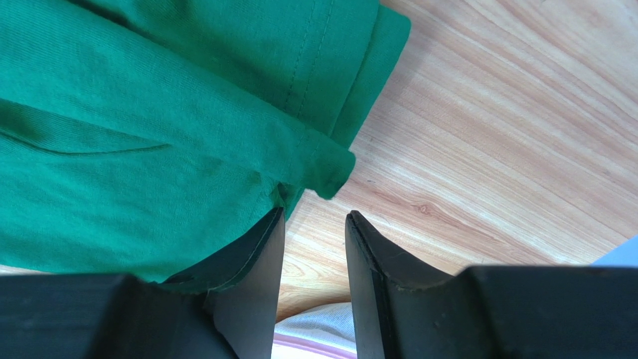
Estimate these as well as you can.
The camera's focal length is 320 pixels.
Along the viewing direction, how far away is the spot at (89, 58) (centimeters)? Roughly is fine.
Approximately 11 centimeters.

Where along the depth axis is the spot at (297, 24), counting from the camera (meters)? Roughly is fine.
About 0.12 meters.

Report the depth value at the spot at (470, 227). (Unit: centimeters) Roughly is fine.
It's about 20 centimeters away.

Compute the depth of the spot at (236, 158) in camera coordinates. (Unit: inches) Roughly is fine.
I'd say 5 inches.

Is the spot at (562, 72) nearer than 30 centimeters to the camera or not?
yes

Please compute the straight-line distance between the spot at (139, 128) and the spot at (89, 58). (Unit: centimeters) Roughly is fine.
3 centimeters or so.

